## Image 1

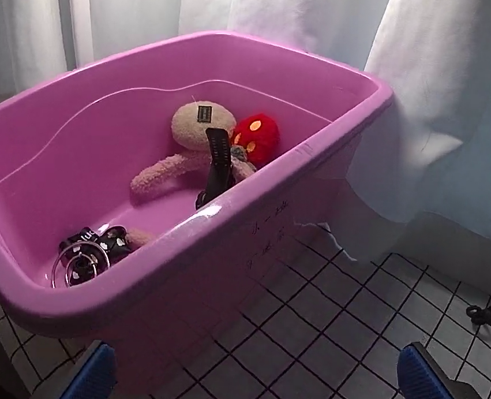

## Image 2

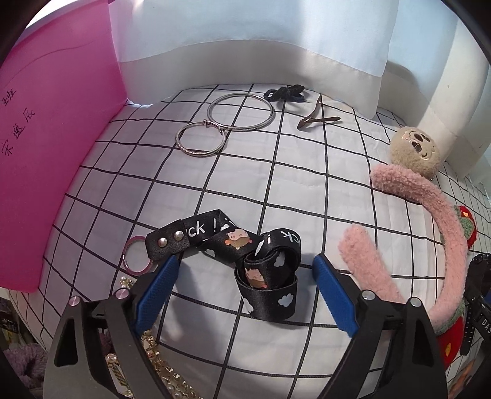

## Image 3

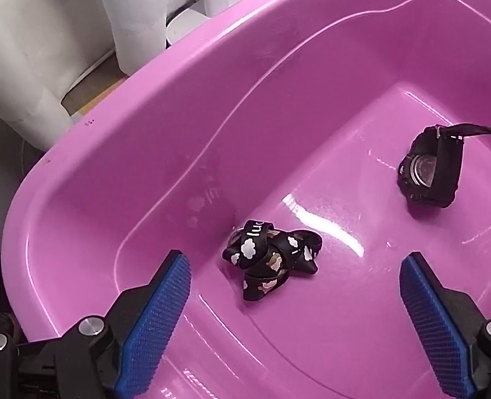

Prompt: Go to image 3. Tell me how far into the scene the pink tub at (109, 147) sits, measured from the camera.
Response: Approximately 0.126m

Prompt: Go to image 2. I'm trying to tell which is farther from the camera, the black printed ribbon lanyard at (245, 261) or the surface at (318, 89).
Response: The surface at (318, 89)

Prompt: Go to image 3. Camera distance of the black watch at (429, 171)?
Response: Approximately 0.259m

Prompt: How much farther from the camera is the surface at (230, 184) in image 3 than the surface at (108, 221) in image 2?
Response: 0.099m

